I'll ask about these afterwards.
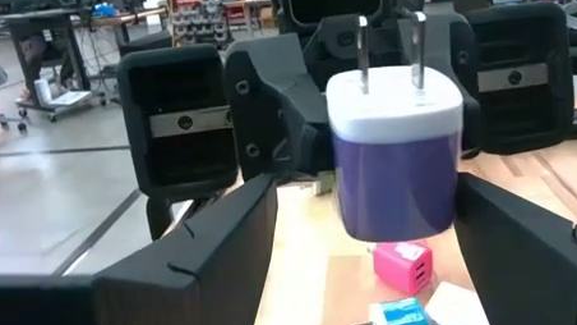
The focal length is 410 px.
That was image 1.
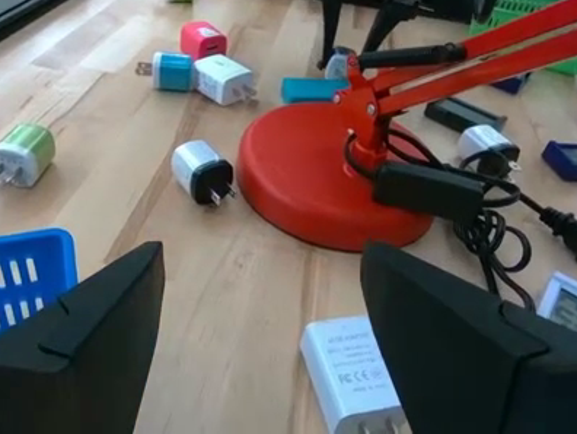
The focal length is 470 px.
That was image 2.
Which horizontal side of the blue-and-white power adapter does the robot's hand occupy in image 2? right
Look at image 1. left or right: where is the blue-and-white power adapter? right
